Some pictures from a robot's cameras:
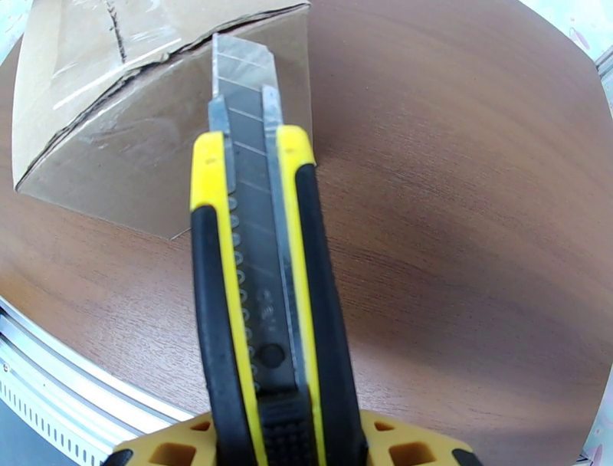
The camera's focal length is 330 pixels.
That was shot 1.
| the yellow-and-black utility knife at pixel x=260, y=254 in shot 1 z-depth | 6.8 cm |
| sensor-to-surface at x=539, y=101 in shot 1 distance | 26.1 cm |
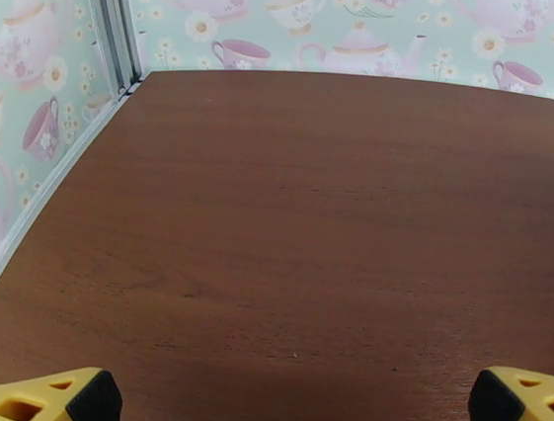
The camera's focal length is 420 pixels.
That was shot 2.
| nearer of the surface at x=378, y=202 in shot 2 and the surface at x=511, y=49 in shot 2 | the surface at x=378, y=202 in shot 2 |
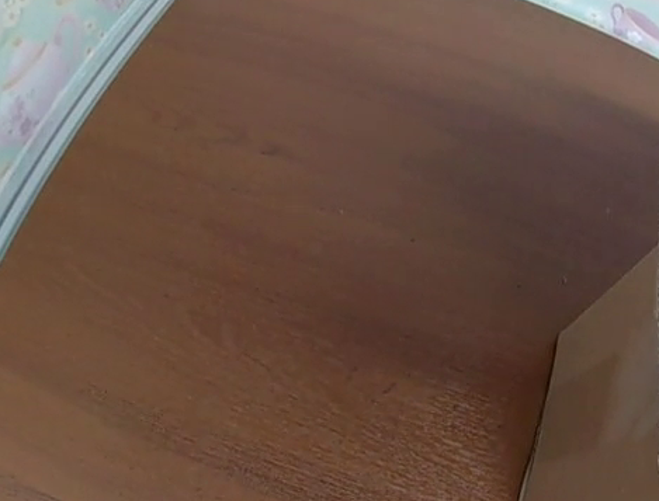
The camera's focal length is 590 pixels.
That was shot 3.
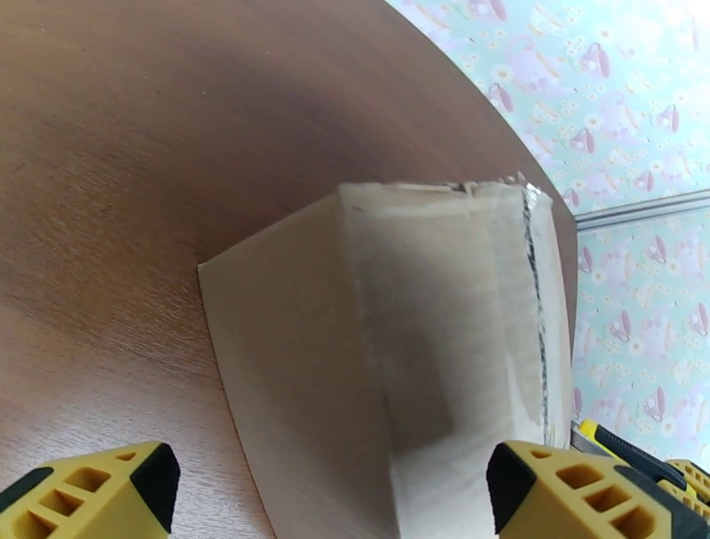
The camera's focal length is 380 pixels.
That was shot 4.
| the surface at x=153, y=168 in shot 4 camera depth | 21.1 cm |
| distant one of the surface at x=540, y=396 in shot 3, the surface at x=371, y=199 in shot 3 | the surface at x=371, y=199 in shot 3 |
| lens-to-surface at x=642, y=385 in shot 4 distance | 50.7 cm |
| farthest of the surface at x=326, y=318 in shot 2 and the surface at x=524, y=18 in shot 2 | the surface at x=524, y=18 in shot 2 |
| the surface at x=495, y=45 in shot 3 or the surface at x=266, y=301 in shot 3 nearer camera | the surface at x=266, y=301 in shot 3 |
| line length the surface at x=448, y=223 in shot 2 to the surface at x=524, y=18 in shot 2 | 27.9 cm |
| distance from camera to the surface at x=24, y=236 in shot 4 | 15.7 cm |
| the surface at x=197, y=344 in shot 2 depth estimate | 20.3 cm |
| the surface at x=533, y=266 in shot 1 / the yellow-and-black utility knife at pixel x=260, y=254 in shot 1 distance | 28.7 cm |
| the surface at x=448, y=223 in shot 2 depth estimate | 25.0 cm |
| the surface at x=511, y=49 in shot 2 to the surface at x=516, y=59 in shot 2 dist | 1.5 cm |
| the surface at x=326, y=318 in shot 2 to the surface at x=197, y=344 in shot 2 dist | 6.8 cm |
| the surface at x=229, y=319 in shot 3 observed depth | 34.6 cm |
